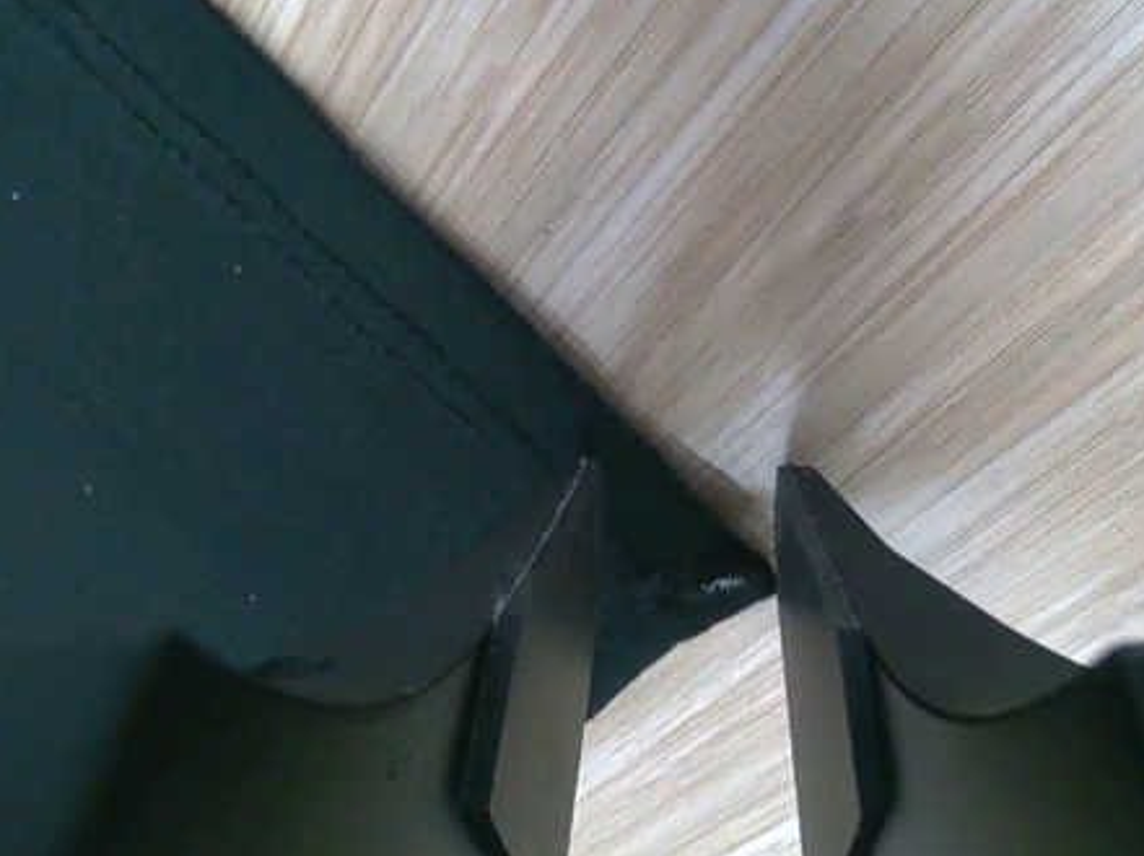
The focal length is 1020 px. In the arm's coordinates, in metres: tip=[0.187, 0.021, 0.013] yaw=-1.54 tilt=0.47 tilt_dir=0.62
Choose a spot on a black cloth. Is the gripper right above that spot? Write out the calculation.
Black cloth: pixel (188, 385)
Going straight down, the gripper lands at: (695, 461)
Offset right in the image ~ -0.087 m
Offset up in the image ~ 0.003 m
Image right, in the arm's axes = (cos(yaw), sin(yaw)) = (cos(-1.54), sin(-1.54)) = (0.031, -1.000)
Image up, in the arm's axes = (-sin(yaw), cos(yaw)) = (1.000, 0.031)
Move = offset right * image right + offset up * image up = -0.087 * (0.031, -1.000) + 0.003 * (1.000, 0.031) = (0.000, 0.087) m
New position = tip + move = (0.187, 0.021) + (0.000, 0.087) = (0.187, 0.108) m
Distance to move = sqrt(0.000**2 + 0.087**2) = 0.087 m
Lined up (within 0.02 m)? 0.087 >= 0.02, so no
